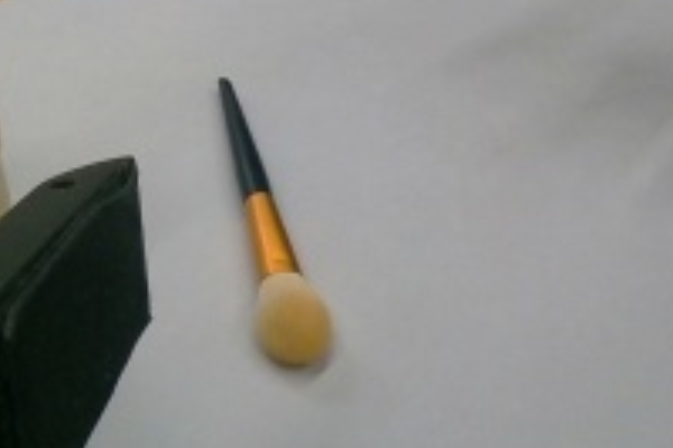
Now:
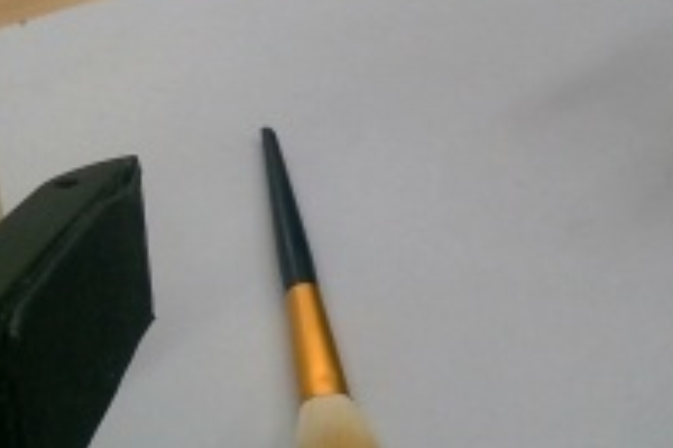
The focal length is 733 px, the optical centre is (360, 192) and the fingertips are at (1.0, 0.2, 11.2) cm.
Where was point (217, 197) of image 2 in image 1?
[180, 135]
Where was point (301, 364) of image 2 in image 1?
[259, 252]
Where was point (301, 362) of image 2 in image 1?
[259, 250]
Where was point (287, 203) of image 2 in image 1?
[244, 134]
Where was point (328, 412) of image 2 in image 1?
[283, 285]
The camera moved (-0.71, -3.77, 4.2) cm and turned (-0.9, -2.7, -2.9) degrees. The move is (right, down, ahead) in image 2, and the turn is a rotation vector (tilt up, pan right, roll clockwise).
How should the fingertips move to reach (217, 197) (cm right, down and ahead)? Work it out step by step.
Match in image 1: (180, 135)
Lens distortion: small
With the camera's turn undone = (180, 135) rotated by (0.9, 2.7, 2.9) degrees = (219, 116)
Shift in y = 116 - 197 = -81 px
Pixels from centre = 116 - 192 = -76 px
Depth = (focal length * move down - pixels from centre * move ahead) / shift = (733 * (-3.77) - (-76) * 4.2) / (-81) = (-2763.41 - (-319.2)) / (-81) = -2444.21 / (-81) = 30.2 cm
Right of the camera = (x - centre x) * depth / focal length = (217 - 360) * 30.2 / 733 = -5.9 cm
Down from the camera = (y - centre y) * depth / focal length = (197 - 192) * 30.2 / 733 = 0.2 cm
From the fingertips = (right, down, depth) - fingertips = (-5.9, 0.2, 30.2) - (1.0, 0.2, 11.2) = (-6.9, 0.0, 19.0) cm
If I closed now, would that point be between the fingertips? no
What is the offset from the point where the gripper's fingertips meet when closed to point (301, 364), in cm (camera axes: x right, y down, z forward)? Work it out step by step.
Match in image 1: (259, 252)
Lens distortion: small
With the camera's turn undone = (259, 252) rotated by (0.9, 2.7, 2.9) degrees = (291, 236)
Shift in y = 236 - 364 = -128 px
Pixels from centre = 236 - 192 = 44 px
Depth = (focal length * move down - pixels from centre * move ahead) / shift = (733 * (-3.77) - 44 * 4.2) / (-128) = (-2763.41 - 184.8) / (-128) = -2948.21 / (-128) = 23.0 cm
Right of the camera = (x - centre x) * depth / focal length = (301 - 360) * 23.0 / 733 = -1.9 cm
Down from the camera = (y - centre y) * depth / focal length = (364 - 192) * 23.0 / 733 = 5.4 cm
From the fingertips = (right, down, depth) - fingertips = (-1.9, 5.4, 23.0) - (1.0, 0.2, 11.2) = (-2.9, 5.2, 11.8) cm
If I closed now, would that point be between the fingertips? no
